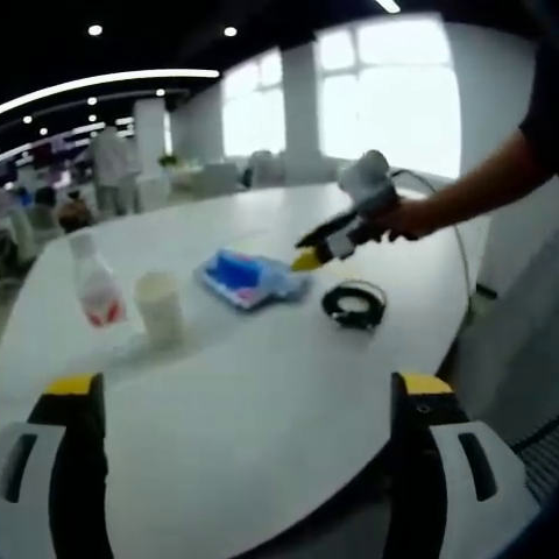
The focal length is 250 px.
Which way along the image's horizontal axis does the bottle located at (x=98, y=291) need to go to meet the blue-and-pink tissue pack located at (x=246, y=280)? Reply with left or right.
right

Look at the white paper cup located at (x=157, y=294): is the blue-and-pink tissue pack located at (x=246, y=280) to its left or its right in the photo?
right

Check this for me: is the white paper cup located at (x=157, y=294) narrower than 0.1 m? Yes or no?
yes

hey, quick one: if someone slid the blue-and-pink tissue pack located at (x=246, y=280) over to the bottle located at (x=98, y=291), would it be getting closer to the camera or farther from it?
closer

